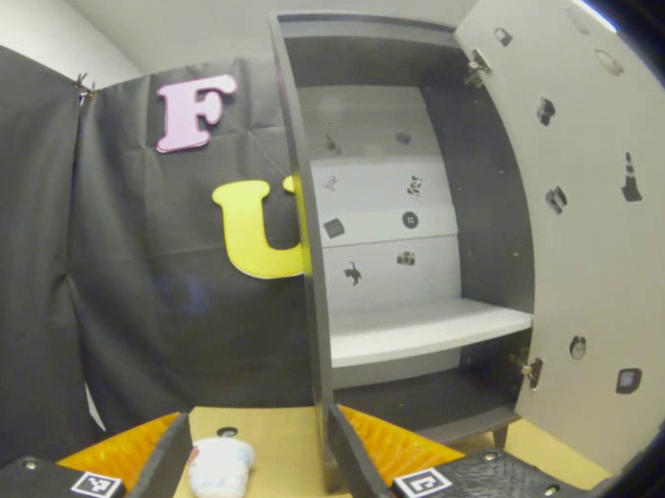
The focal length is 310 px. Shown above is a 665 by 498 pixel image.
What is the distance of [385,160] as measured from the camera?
2.777ft

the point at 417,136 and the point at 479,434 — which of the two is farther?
the point at 417,136

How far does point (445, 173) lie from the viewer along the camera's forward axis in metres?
0.861

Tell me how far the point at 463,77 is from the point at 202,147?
3.020 feet

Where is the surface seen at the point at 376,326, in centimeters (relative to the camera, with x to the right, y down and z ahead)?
(10.2, 18.9, 65.2)

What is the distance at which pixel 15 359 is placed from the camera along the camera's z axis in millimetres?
504

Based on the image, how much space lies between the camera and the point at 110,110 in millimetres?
939

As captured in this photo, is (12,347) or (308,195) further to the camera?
(12,347)

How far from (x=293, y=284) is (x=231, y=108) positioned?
32.02 inches

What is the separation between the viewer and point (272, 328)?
97.8 cm

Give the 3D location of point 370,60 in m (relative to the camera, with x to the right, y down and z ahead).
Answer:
(0.131, -0.536, 0.639)

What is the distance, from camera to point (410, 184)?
2.787 feet

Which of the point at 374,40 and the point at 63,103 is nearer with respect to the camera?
the point at 374,40

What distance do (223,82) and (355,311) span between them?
113.4cm

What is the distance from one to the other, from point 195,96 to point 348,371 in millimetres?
1280

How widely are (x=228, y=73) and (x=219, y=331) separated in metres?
1.195

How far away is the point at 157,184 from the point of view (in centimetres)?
95.8

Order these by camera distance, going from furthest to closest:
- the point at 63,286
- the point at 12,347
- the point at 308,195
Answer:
the point at 63,286 > the point at 12,347 > the point at 308,195

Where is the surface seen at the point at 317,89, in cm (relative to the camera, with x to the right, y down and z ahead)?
(-1.8, -55.2, 82.8)

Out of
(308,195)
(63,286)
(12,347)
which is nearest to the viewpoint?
(308,195)

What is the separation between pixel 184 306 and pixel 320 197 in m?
0.618

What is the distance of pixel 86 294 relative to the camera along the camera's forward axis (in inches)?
33.51

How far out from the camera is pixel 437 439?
1.631 feet
